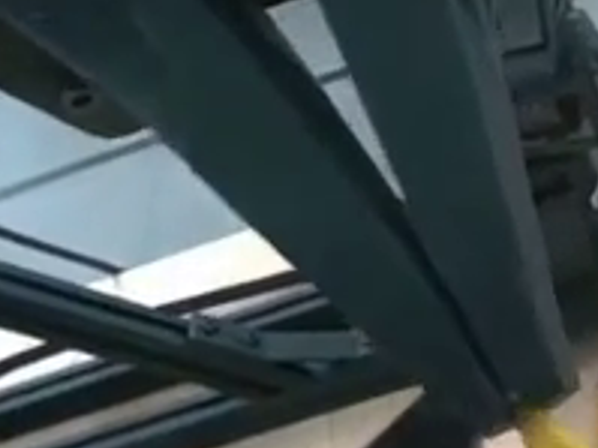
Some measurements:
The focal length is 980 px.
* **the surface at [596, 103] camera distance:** 37.2 centimeters.
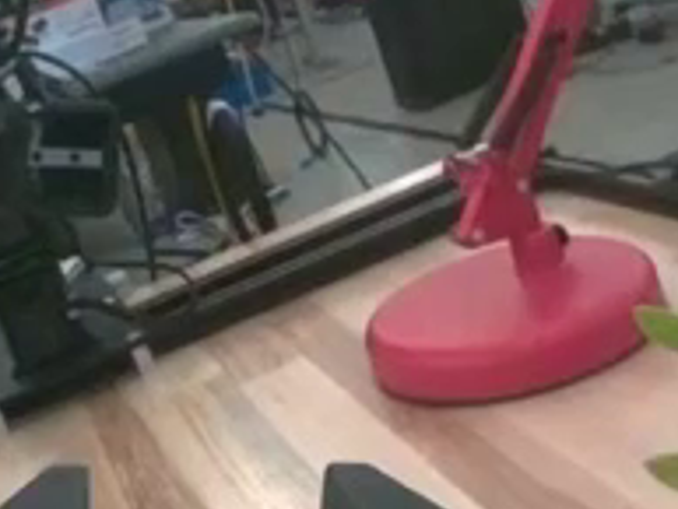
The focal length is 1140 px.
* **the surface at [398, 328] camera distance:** 61.7 centimeters.
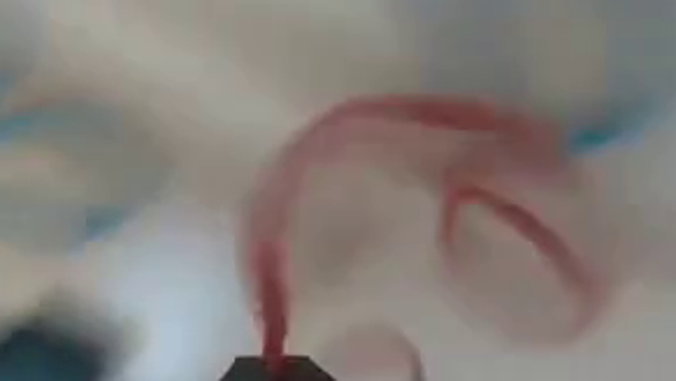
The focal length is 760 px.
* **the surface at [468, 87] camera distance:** 12.1 centimeters.
